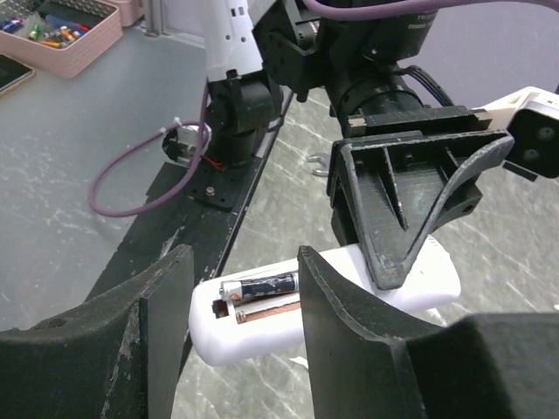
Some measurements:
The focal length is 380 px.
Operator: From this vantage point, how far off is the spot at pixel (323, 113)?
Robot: 67.7 cm
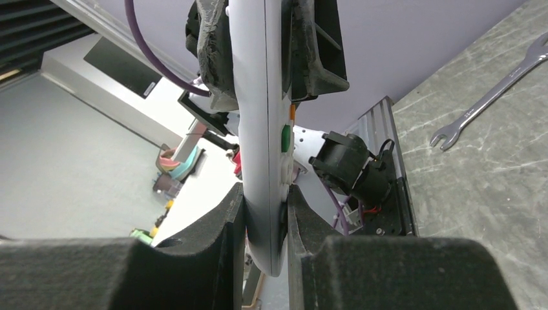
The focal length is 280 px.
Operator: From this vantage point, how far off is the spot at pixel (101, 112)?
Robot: 318.4 cm
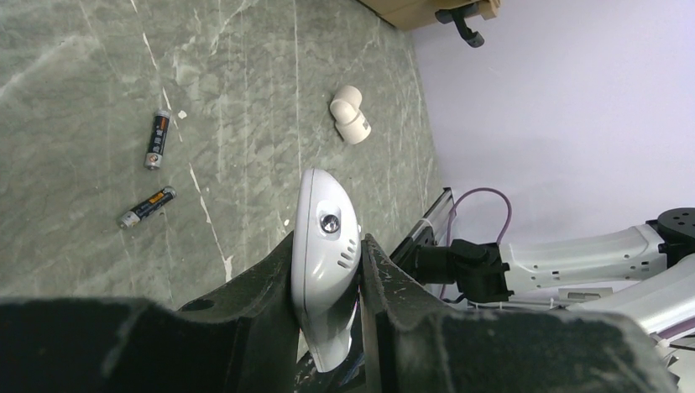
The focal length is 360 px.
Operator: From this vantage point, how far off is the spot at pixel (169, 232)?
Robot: 26.2 cm
